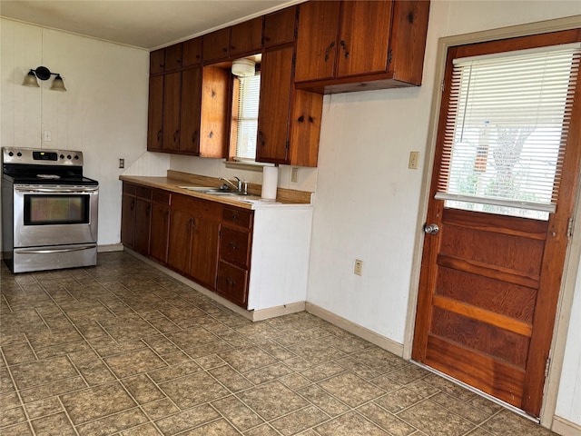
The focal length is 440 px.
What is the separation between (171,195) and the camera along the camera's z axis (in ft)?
13.8

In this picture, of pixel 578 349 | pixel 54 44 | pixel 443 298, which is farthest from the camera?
pixel 54 44

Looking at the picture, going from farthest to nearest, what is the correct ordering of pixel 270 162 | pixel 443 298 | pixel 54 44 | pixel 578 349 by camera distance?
1. pixel 54 44
2. pixel 270 162
3. pixel 443 298
4. pixel 578 349

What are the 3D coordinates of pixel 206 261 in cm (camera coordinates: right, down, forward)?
(-72, 37, 373)

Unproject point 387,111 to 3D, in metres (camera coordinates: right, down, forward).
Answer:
(0.65, -0.72, 2.94)

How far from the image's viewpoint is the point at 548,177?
2189 mm

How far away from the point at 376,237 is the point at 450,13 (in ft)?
4.80

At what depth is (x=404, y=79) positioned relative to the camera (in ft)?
8.59

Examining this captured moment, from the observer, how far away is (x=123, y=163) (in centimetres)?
510

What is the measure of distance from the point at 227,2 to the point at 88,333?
2608 mm

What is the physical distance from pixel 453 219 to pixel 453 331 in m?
0.67

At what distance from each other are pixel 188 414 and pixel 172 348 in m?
0.75

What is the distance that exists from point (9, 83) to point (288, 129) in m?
3.00

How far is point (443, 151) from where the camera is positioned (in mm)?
2629

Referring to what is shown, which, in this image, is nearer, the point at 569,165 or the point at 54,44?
the point at 569,165

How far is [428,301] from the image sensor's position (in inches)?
108

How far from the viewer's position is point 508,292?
2367mm

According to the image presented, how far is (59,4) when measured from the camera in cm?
368

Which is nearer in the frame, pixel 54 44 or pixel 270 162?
pixel 270 162

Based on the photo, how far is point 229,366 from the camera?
2.58 m

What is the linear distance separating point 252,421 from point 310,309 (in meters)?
1.57

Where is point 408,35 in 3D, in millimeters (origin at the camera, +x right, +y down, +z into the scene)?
(694, -1075, 2576)

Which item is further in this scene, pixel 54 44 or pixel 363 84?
pixel 54 44
